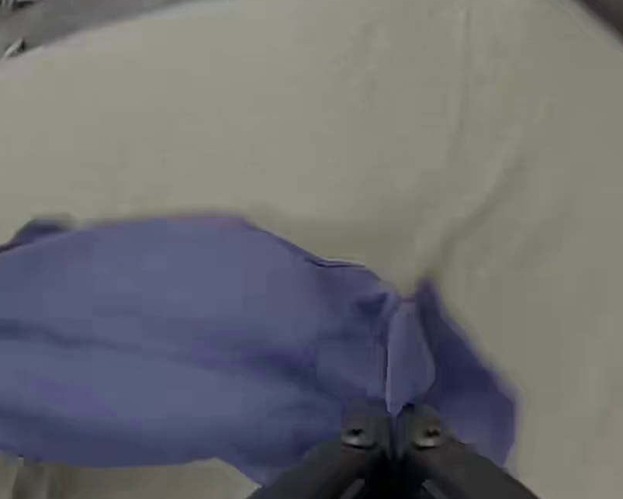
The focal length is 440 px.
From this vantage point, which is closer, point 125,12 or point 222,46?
point 222,46

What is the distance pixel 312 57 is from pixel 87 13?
265.8 centimetres

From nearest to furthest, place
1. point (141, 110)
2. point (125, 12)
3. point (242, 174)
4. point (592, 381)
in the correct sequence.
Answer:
point (592, 381), point (242, 174), point (141, 110), point (125, 12)

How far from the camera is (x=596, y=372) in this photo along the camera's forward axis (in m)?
0.318

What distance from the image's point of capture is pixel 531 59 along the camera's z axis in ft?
1.934

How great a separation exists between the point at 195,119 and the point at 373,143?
0.889ft

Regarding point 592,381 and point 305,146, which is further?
point 305,146

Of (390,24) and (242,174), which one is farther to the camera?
(390,24)

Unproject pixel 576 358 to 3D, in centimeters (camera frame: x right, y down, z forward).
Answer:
(22.6, 10.0, 32.8)

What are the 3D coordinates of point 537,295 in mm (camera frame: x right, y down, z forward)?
(208, 46, 372)

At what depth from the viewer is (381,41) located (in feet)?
2.207

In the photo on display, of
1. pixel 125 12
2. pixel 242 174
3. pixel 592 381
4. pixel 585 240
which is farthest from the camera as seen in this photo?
pixel 125 12

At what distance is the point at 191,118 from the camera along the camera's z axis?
62.3cm

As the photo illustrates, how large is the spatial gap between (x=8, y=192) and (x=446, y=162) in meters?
0.666

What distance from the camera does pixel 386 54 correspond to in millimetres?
645

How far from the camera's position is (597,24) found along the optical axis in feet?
2.091

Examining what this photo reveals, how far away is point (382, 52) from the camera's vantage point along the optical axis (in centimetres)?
65.0

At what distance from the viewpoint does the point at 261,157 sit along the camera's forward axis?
544 millimetres

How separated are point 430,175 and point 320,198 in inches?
5.00

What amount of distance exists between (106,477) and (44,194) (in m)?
0.425

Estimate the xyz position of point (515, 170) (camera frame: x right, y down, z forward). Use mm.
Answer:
(233, -90, 463)

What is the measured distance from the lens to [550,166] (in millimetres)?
456

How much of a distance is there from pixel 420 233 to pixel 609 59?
0.498 m
